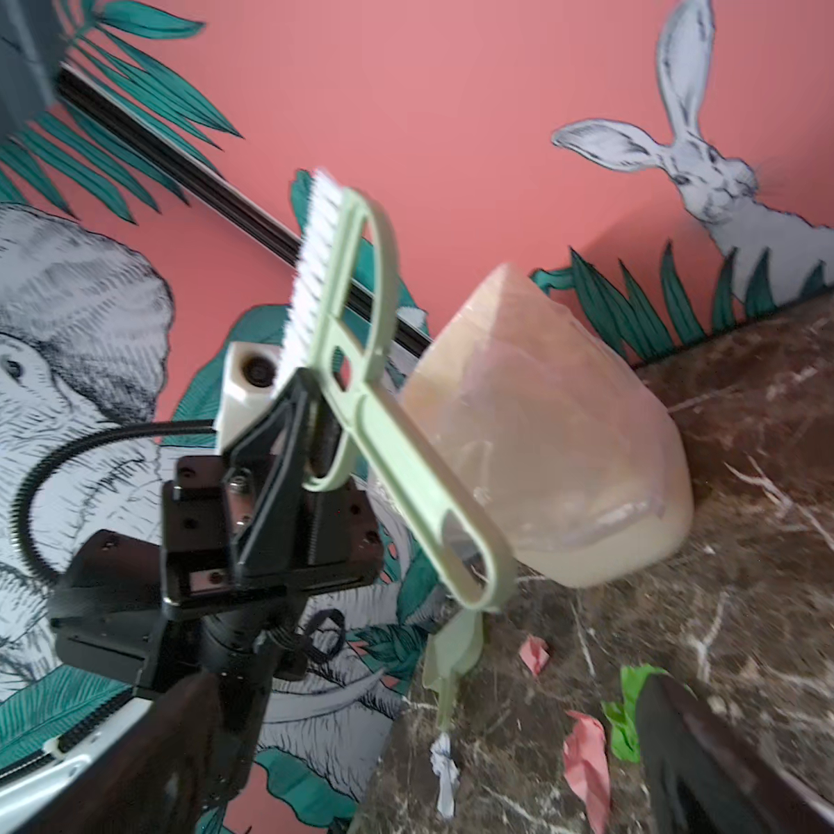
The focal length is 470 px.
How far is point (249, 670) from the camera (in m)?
0.254
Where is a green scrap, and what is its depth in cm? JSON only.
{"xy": [620, 714], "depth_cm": 39.5}
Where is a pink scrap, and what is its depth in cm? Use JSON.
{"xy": [584, 745], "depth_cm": 41.6}
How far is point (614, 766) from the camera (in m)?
0.391
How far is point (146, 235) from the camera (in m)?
0.770
